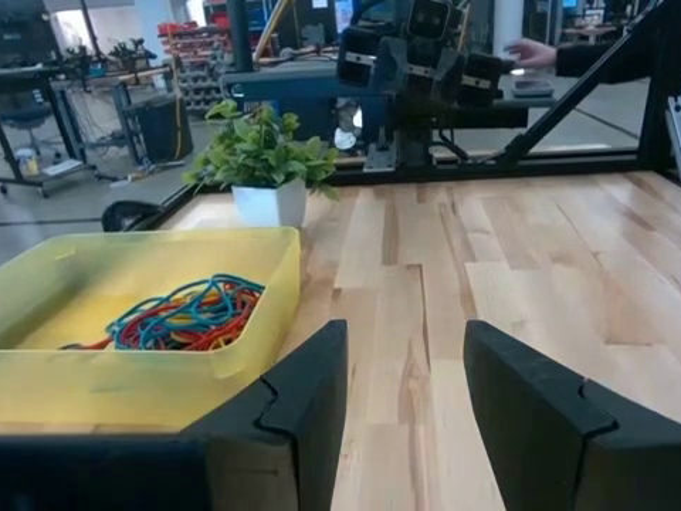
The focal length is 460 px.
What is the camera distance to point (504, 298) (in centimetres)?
31.0

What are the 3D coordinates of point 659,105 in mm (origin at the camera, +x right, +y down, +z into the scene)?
(390, -183, 538)

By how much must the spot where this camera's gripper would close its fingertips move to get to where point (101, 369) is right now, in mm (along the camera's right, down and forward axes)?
(-147, 43, 149)

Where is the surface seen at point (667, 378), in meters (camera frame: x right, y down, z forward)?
(0.177, 0.067, 0.237)

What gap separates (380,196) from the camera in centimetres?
46.9

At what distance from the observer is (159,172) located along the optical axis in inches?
113.04

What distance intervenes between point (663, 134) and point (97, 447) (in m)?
0.66

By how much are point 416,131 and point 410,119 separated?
3.6cm

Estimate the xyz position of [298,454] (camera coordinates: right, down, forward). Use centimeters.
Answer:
(-0.5, 2.5, 5.8)

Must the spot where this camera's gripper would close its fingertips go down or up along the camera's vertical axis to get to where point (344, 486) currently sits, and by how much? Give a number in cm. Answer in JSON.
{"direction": "down", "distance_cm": 8.6}

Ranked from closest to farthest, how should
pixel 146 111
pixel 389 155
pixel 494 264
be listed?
pixel 494 264
pixel 389 155
pixel 146 111

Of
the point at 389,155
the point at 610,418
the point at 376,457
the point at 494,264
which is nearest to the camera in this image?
the point at 610,418

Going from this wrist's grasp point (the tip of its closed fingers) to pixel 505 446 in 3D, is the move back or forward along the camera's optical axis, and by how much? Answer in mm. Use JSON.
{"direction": "back", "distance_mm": 29}

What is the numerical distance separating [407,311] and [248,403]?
25.1cm

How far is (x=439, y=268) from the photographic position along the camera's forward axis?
1.142 ft

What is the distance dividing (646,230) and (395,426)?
0.28m

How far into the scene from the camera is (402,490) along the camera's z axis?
204 millimetres

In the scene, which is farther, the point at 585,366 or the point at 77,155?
the point at 77,155

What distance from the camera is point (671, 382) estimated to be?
0.23 metres

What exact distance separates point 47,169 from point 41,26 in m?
0.91

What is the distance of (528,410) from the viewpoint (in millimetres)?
71

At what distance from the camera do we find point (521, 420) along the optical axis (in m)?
0.07

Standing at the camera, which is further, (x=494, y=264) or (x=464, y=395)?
(x=494, y=264)

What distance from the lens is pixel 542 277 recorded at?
1.066ft

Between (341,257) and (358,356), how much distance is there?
0.12 meters

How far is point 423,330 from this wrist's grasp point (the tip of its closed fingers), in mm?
189

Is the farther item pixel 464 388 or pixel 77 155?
pixel 77 155
